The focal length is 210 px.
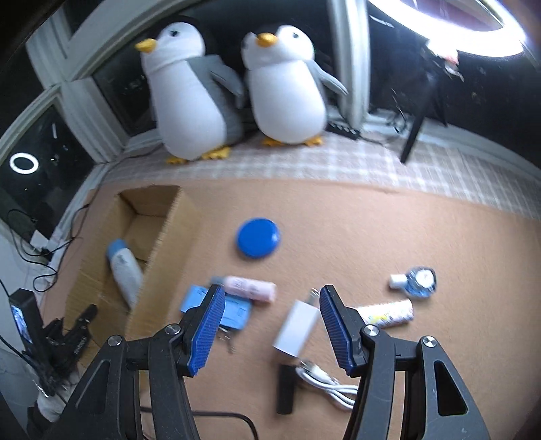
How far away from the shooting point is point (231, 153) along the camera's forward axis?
365 millimetres

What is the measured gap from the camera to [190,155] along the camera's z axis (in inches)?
14.10

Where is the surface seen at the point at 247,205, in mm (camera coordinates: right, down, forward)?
(-34, -42, 287)

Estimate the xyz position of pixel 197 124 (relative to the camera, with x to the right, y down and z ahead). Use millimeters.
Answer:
(-125, -188, 301)

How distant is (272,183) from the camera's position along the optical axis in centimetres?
29.9

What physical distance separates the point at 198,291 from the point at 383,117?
440 millimetres

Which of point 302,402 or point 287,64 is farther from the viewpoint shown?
point 287,64

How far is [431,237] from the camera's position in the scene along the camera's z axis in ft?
0.683

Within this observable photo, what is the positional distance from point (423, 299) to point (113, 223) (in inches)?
18.00

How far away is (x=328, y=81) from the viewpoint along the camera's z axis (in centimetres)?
24.2

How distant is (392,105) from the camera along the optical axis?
0.974ft

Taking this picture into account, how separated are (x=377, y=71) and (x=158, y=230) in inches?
18.14

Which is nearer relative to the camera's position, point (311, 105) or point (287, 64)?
point (287, 64)

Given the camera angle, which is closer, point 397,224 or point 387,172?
point 397,224

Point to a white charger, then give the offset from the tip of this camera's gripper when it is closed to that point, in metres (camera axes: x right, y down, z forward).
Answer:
[296, 328], offset (0.020, 0.043, 0.036)

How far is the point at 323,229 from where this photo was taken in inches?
9.64

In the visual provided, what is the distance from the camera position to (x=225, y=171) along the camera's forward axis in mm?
339

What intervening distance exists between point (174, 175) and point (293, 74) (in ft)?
0.944
